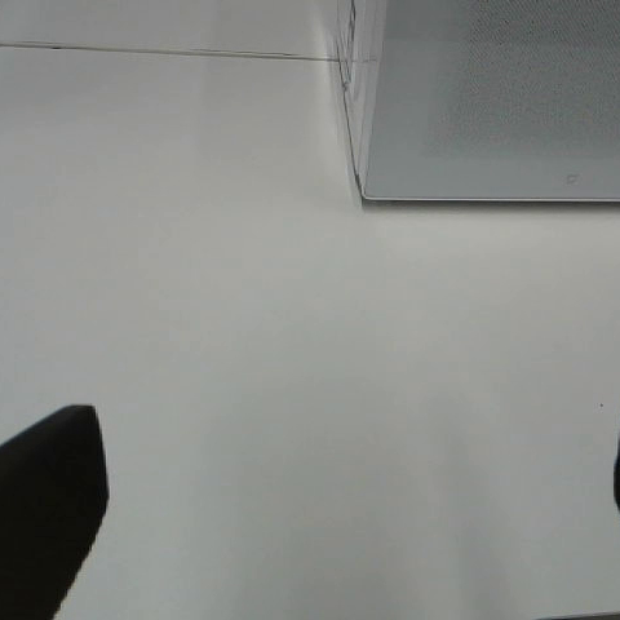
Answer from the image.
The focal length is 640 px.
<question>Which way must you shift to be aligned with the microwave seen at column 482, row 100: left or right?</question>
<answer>The microwave seen at column 482, row 100? right.</answer>
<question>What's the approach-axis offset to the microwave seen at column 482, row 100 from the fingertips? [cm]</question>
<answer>Around 35.3 cm forward.</answer>
